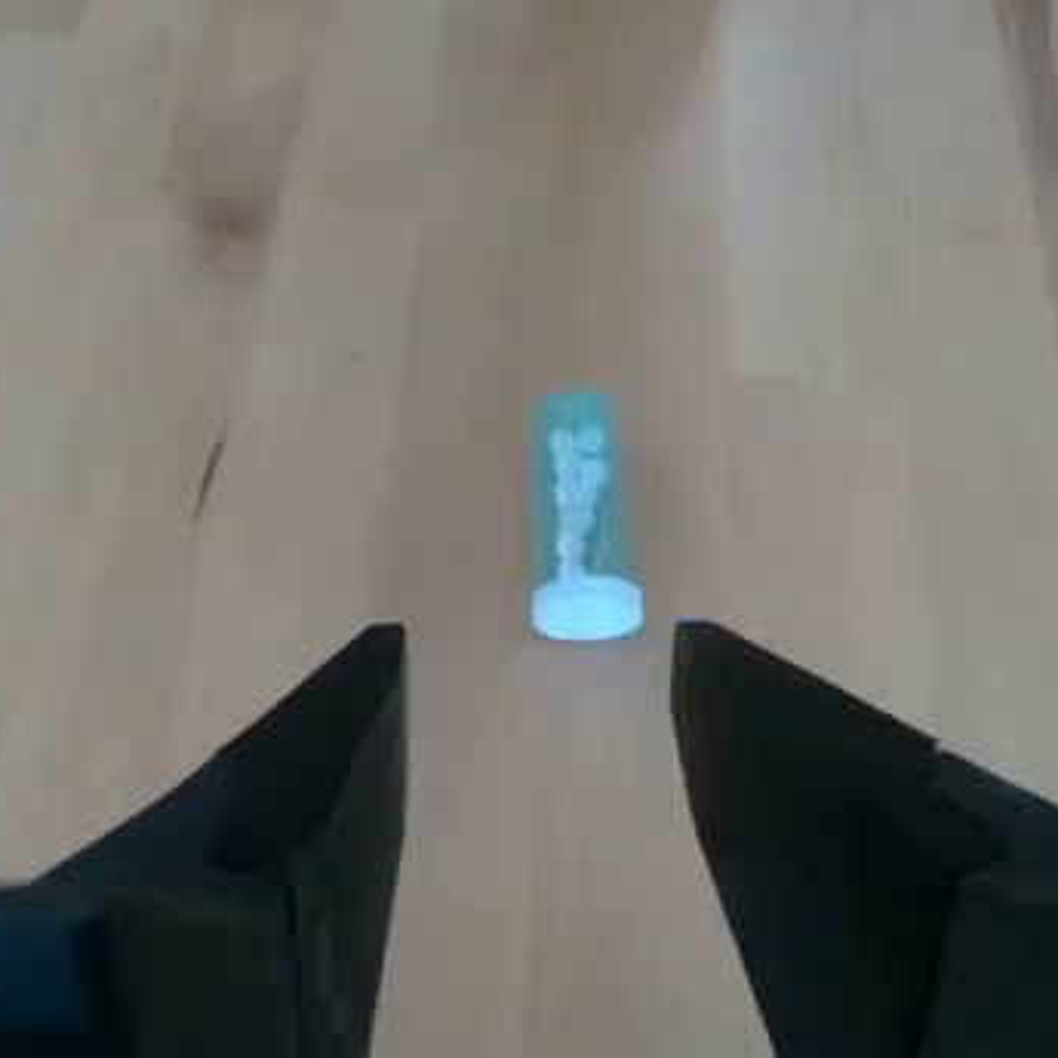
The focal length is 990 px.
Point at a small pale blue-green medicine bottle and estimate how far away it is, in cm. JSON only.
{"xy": [588, 610], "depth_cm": 24.0}
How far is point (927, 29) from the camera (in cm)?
33.6
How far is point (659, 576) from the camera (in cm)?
25.7
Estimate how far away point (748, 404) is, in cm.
27.7
